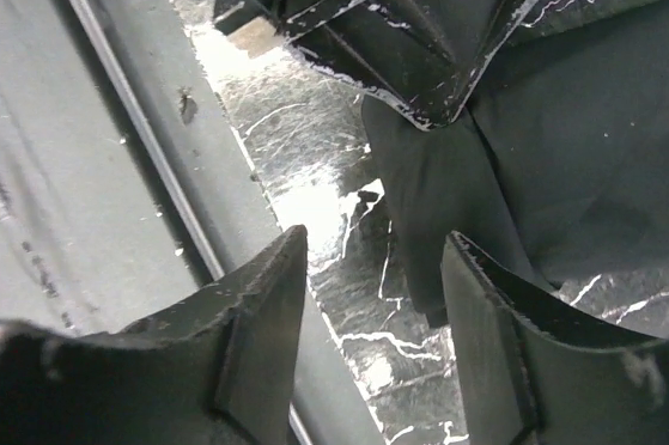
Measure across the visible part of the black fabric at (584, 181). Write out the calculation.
True size ≈ 9.1 cm
Opposite edges: (546, 39), (609, 271)
Size in pixels = √((609 − 546)² + (271 − 39)²) = 240 px
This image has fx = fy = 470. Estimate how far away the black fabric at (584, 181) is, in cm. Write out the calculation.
Distance = focal length × true size / size in pixels = 470 × 9.1 / 240 = 17.8 cm
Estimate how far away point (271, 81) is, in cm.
18.1
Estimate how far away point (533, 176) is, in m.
0.175
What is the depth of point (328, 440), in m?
0.219
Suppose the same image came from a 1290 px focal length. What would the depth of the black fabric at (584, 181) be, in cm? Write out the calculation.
Distance = focal length × true size / size in pixels = 1290 × 9.1 / 240 = 48.9 cm
